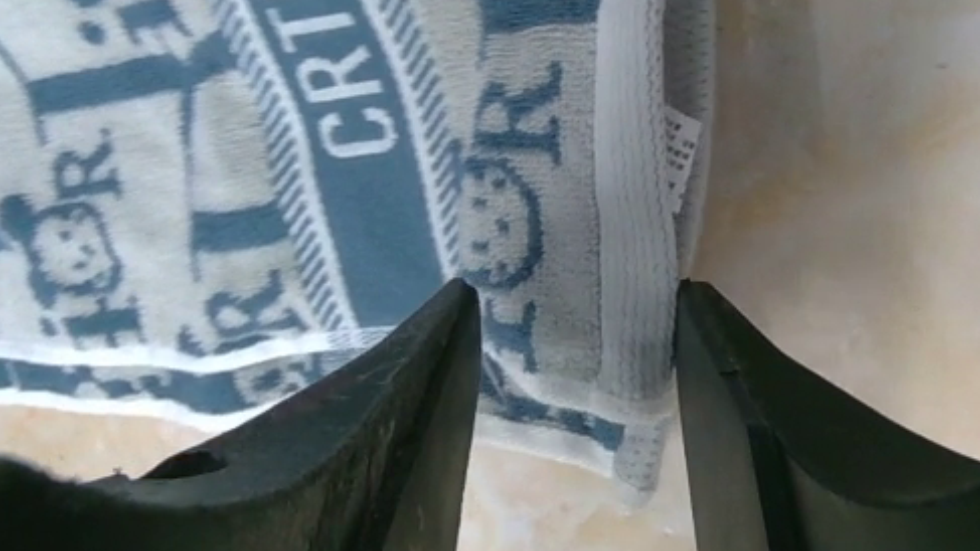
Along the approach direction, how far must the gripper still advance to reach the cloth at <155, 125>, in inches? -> 2.7 inches
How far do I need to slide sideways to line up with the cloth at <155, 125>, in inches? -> 4.2 inches left
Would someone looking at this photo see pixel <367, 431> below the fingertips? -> yes
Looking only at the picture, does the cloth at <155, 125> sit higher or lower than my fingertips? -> higher
